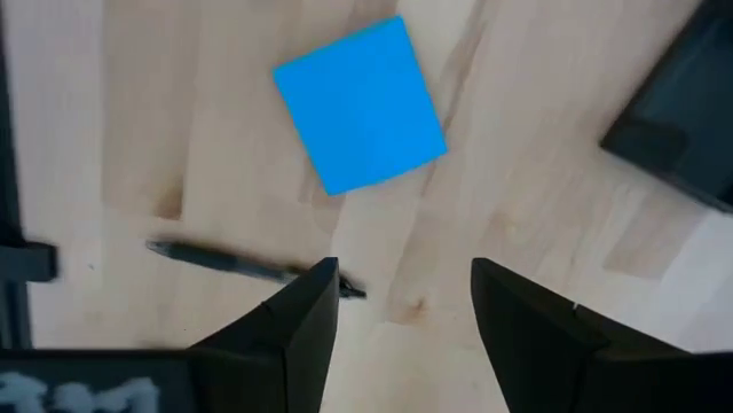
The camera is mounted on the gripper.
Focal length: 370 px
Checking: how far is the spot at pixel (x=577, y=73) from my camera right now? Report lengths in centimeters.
20.7 cm.
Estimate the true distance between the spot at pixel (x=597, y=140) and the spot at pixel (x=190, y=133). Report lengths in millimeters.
239 mm.
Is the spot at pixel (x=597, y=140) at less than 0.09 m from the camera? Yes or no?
No.
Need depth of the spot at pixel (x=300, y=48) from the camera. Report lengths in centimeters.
19.2 cm.
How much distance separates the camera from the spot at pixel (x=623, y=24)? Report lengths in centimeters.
19.8 cm.
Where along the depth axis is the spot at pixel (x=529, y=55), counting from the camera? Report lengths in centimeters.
20.1 cm.
